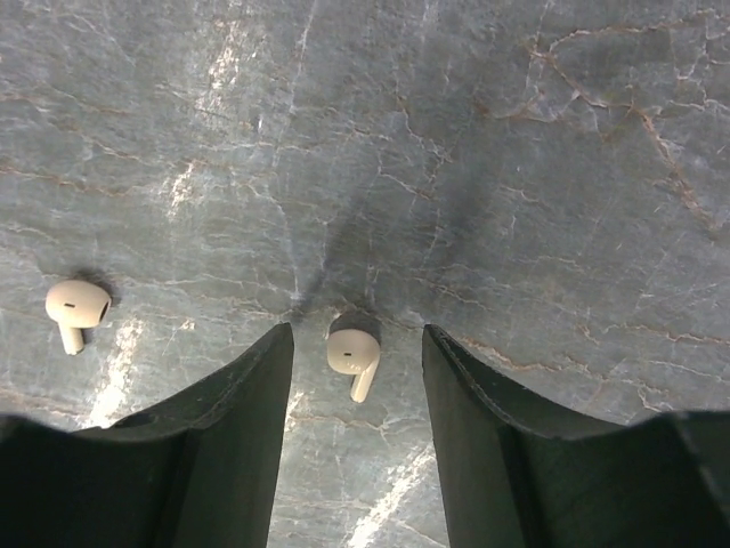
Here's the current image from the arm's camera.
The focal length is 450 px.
Query: Find the real distance, not the image one, between pixel 658,381 and pixel 375,340.
A: 21.4 cm
B: 10.8 cm
Result: B
Query: camera distance: pixel 262,380 less than pixel 410,227?
A: Yes
B: No
Result: A
Query: Pixel 658,381 — depth?
A: 16.4 cm
B: 8.5 cm
Result: A
Query: For pixel 375,340 and pixel 229,119, whose distance to the camera is larger?
A: pixel 229,119
B: pixel 375,340
Result: B
Query: depth of pixel 324,251
A: 14.5 cm
B: 27.4 cm
Result: A
